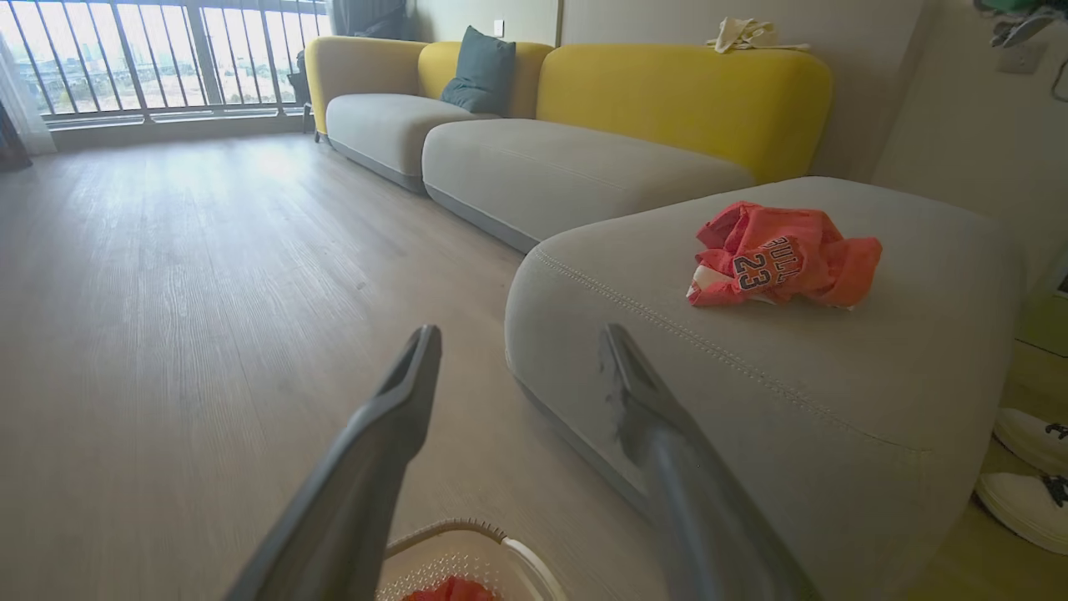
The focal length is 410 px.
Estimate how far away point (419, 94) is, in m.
2.54
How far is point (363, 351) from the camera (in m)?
0.89
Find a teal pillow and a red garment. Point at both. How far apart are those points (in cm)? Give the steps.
Teal pillow: pixel (480, 86), depth ≈ 183.4 cm
Red garment: pixel (780, 251), depth ≈ 41.5 cm
Gap in the image plane ≈ 99.4 cm
Depth gap = 183.4 - 41.5 = 141.9 cm
Distance = √(gap in the image plane² + depth gap²) = √(99.4² + 141.9²) = 173.3 cm
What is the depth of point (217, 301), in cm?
101.9
